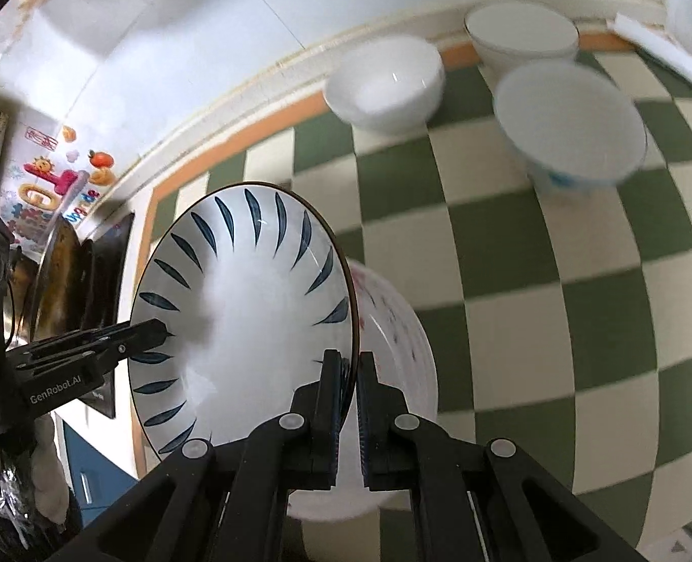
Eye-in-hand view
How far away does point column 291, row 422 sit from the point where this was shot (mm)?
73 millimetres
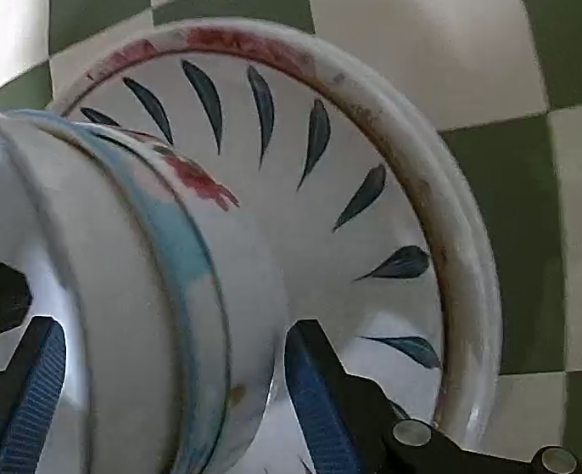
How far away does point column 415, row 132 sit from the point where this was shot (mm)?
127 millimetres
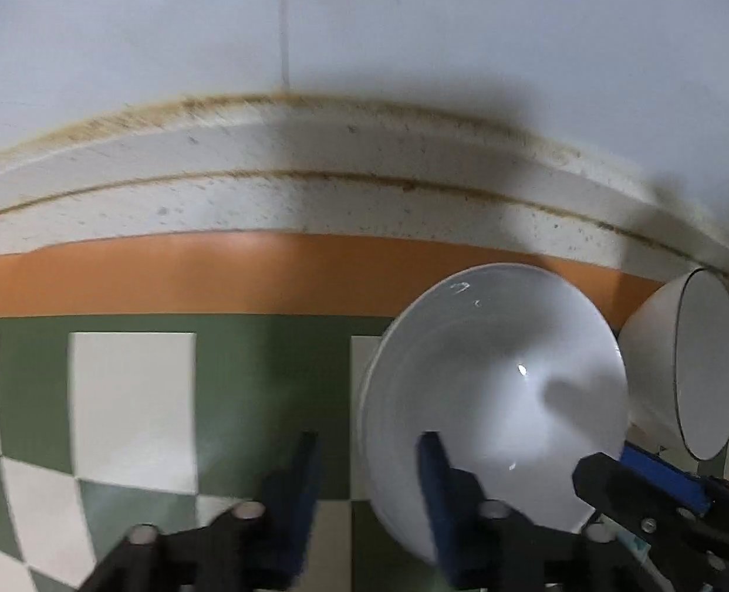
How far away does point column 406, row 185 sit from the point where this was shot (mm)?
191 millimetres
